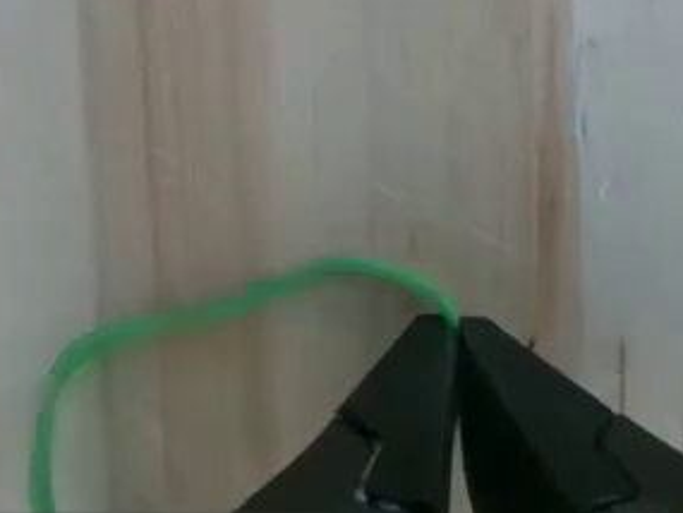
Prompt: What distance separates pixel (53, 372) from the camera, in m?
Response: 0.120 m.

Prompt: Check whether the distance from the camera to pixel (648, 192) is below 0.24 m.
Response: Yes.

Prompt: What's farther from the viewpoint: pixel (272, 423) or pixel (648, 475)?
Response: I think pixel (272, 423).

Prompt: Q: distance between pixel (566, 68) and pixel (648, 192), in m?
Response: Approximately 0.021 m.

